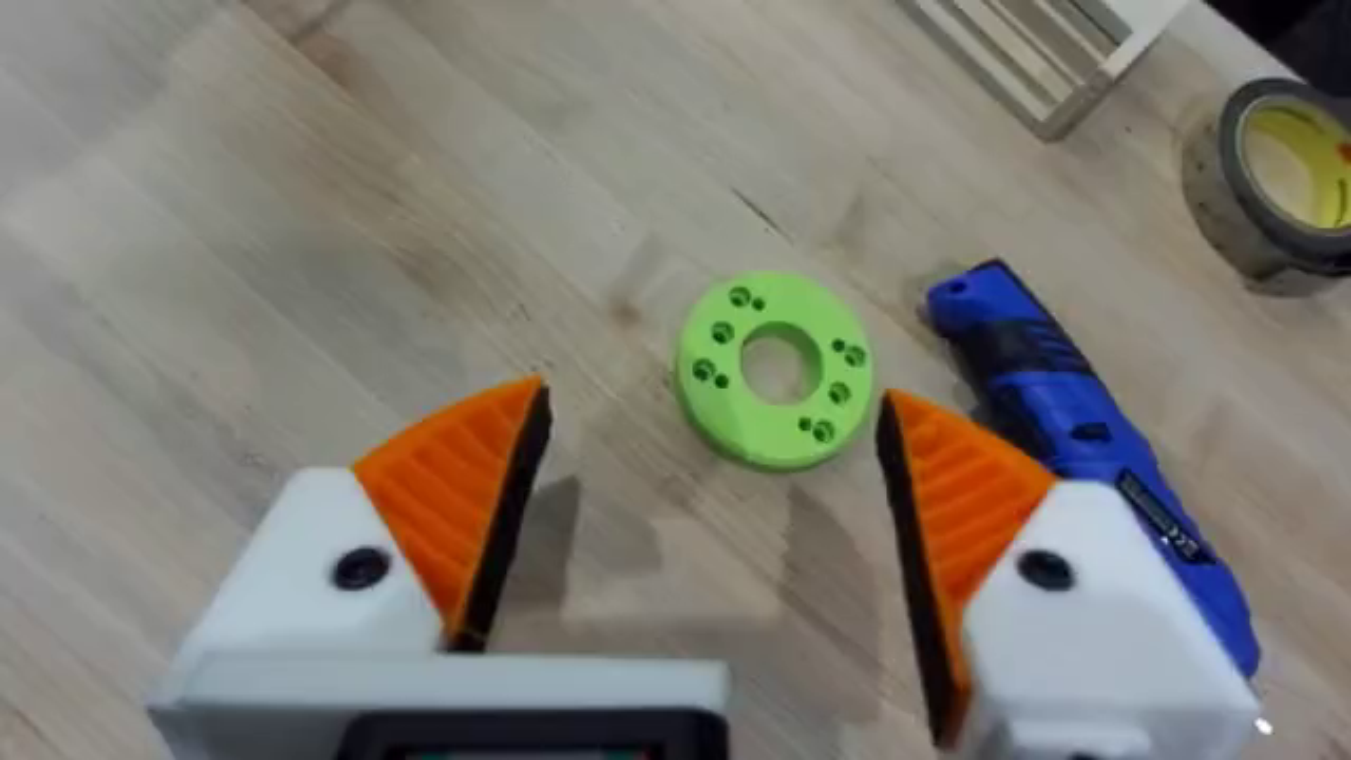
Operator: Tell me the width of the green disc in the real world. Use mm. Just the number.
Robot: 86
